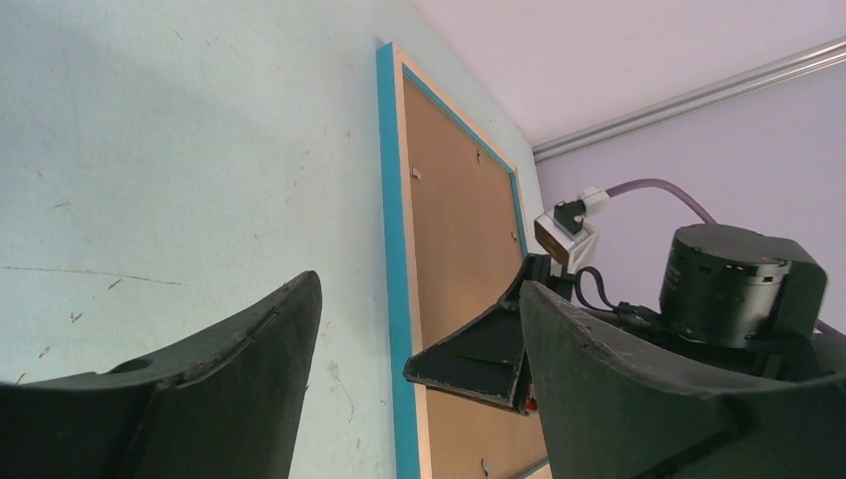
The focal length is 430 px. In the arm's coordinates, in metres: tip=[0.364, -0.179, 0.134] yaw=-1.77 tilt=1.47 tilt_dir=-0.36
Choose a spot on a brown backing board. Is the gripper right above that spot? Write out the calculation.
Brown backing board: at (468, 254)
Going straight down, the gripper lands at: (205, 345)
Error right in the image ≈ 0.273 m
Error up in the image ≈ 0.162 m
Image right, in the arm's axes = (cos(yaw), sin(yaw)) = (cos(-1.77), sin(-1.77)) = (-0.198, -0.980)
Image up, in the arm's axes = (-sin(yaw), cos(yaw)) = (0.980, -0.198)
Move = error right · image right + error up · image up = 0.273 · (-0.198, -0.980) + 0.162 · (0.980, -0.198) = (0.105, -0.300) m
Goal = tip + move = (0.364, -0.179) + (0.105, -0.300) = (0.469, -0.479) m
Length of the move = √(0.105² + (-0.300)²) = 0.318 m
Lined up (within 0.02 m)? 0.318 ≥ 0.02, so no
